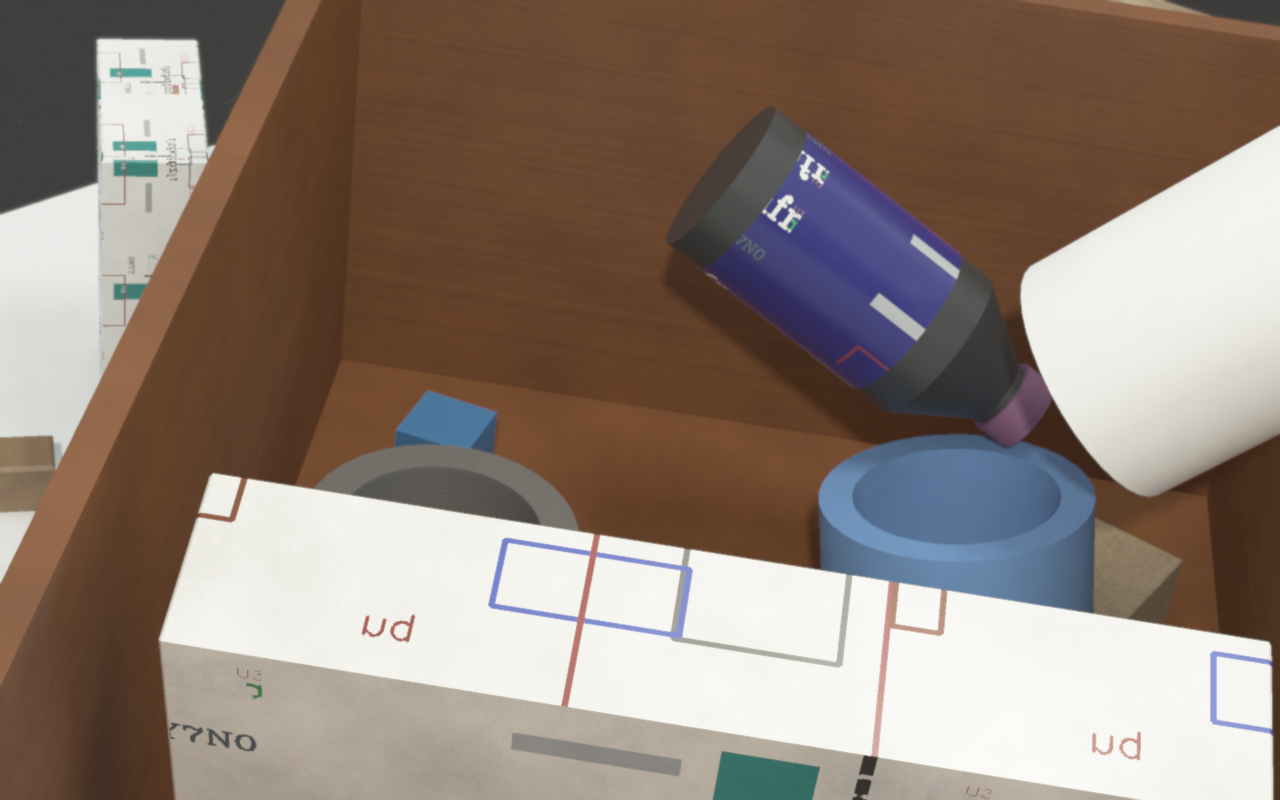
<question>Pixel (1138, 0) is how far from the camera, in m? No need to be exact.</question>
<answer>Around 2.17 m</answer>
<question>From the camera's point of view, is pixel (318, 393) or the bottle located at (856, 281) farther away?</question>
<answer>Pixel (318, 393)</answer>
<question>How far off is pixel (1191, 171) from whoever took this picture, in m? No need to be exact.</question>
<answer>Around 1.08 m</answer>
